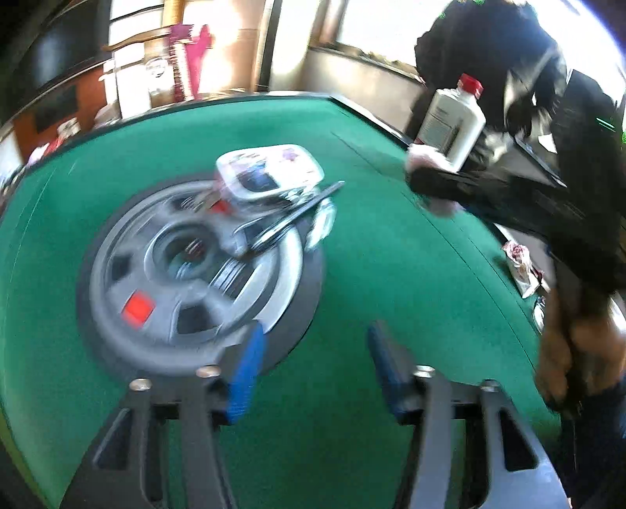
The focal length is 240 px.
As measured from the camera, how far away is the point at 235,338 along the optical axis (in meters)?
0.15

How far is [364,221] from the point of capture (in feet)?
0.81

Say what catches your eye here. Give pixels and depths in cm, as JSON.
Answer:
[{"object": "pen", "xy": [290, 221], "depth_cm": 21.8}]

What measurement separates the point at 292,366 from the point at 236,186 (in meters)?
0.15

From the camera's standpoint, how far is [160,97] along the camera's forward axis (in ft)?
2.21

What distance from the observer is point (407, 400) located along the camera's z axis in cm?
6.3

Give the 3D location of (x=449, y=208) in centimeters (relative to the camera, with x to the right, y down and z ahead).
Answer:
(8.4, -3.5, 12.9)

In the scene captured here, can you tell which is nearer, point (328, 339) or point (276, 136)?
point (328, 339)

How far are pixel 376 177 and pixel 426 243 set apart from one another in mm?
121

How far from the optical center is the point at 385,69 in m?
1.00

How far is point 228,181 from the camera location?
7.58 inches

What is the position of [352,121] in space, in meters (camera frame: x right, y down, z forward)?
(0.081, -0.298, 0.434)

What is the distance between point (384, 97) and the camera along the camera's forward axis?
1.12 metres

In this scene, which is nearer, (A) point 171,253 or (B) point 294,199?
(A) point 171,253

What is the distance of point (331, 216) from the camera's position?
24.0 cm

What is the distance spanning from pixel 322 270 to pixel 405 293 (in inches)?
3.03

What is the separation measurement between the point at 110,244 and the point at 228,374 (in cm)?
20.0
